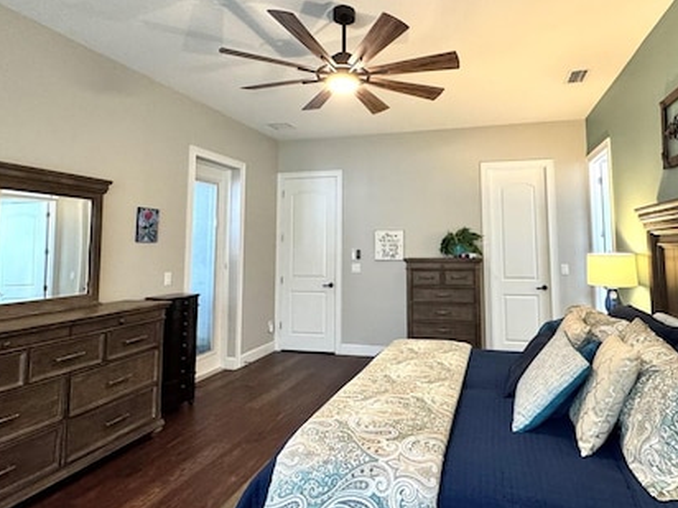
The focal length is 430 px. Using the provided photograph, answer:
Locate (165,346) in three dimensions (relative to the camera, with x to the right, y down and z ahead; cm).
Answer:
(-136, 71, 377)

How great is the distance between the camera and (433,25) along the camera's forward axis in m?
2.57

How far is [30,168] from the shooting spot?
9.31 feet

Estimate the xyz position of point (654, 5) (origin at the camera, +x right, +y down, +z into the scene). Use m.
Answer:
(1.86, -1.46, 2.18)

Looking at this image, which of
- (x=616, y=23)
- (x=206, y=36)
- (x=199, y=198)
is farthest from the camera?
(x=199, y=198)

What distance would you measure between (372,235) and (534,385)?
3.72 meters

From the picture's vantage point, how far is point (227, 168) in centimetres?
496

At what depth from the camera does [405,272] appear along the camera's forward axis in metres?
5.16

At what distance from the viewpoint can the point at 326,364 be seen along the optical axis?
5.11 metres

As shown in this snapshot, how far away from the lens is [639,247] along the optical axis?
9.44 ft

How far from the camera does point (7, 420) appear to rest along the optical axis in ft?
8.04

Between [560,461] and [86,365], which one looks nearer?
[560,461]

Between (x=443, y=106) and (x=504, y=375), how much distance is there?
281cm

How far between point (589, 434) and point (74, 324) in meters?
2.72

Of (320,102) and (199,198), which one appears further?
(199,198)

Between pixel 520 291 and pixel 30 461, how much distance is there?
4295mm

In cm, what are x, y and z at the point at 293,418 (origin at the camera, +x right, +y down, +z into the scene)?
(-32, 125, 358)

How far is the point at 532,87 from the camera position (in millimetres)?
3548

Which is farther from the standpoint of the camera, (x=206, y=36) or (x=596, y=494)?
(x=206, y=36)

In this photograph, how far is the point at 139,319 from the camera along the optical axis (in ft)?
10.5

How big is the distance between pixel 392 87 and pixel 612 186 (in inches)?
91.2

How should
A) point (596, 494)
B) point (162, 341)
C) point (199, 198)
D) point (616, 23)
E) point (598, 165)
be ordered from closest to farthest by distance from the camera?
point (596, 494) < point (616, 23) < point (162, 341) < point (598, 165) < point (199, 198)

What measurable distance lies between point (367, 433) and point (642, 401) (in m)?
0.94
